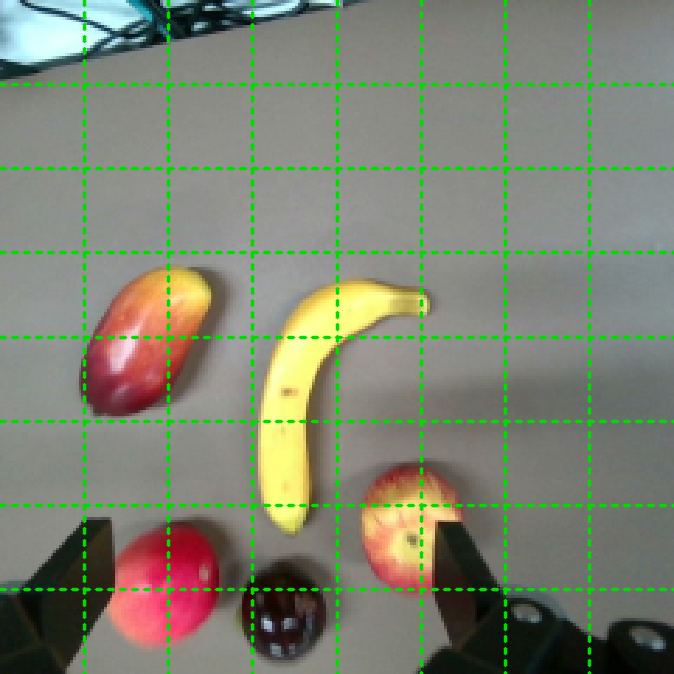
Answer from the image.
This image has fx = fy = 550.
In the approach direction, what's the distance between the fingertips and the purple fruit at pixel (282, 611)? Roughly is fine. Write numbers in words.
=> Eighteen centimetres
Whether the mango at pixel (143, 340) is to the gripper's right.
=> No
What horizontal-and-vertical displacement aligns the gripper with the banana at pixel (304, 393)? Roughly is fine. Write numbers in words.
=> One centimetre to the right, one centimetre up
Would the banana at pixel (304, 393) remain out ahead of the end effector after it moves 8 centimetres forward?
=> Yes
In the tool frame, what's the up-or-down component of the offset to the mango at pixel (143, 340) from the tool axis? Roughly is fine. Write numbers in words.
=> Five centimetres up
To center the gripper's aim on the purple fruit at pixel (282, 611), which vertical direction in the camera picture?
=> Down
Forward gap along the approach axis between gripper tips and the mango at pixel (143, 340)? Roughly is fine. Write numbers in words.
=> Twenty centimetres
